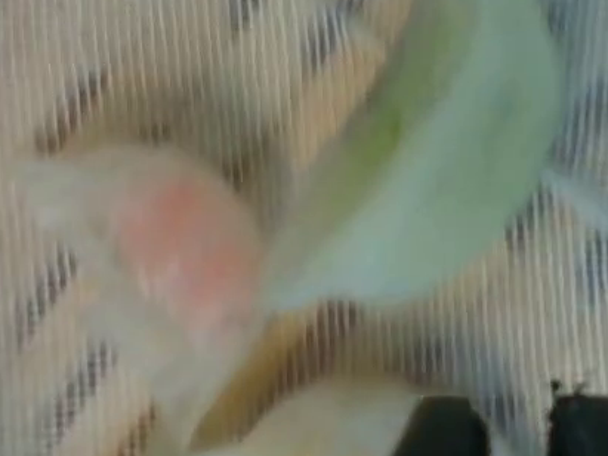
The range from the camera to the spot at <153, 39> is 186mm.
In the real scene, the spot at <52, 18> and the green dumpling at <437, 148> are separated by 57mm, point to point.
The green dumpling at <437, 148> sits 171mm from the camera.
Seen from the camera, the spot at <30, 129> lies at a depth of 187mm.
The picture puts the spot at <52, 18> at a depth of 187mm.
